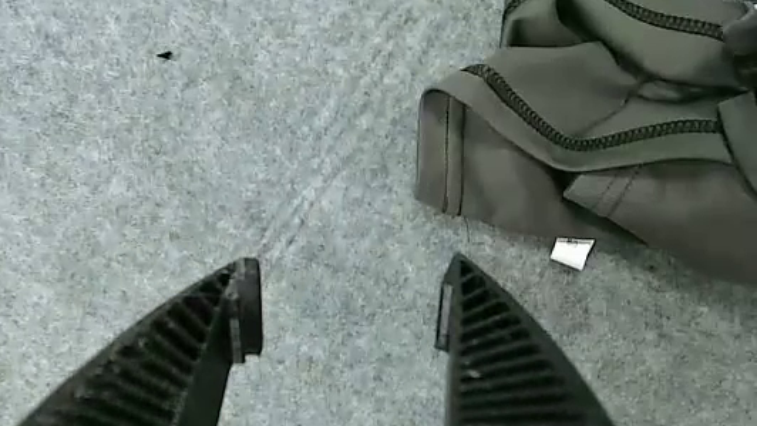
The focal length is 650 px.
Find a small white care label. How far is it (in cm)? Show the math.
Position in the image: (572, 251)
Endpoints: (555, 243), (588, 256)
Size in pixels = sqrt((588 - 555)^2 + (256 - 243)^2) = 35 px
True size ≈ 1.5 cm
Depth = focal length * true size / size in pixels = 650 * 1.5 / 35 = 27.9 cm
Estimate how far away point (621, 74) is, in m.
0.233
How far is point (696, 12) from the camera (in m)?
0.221
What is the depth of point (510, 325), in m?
0.108
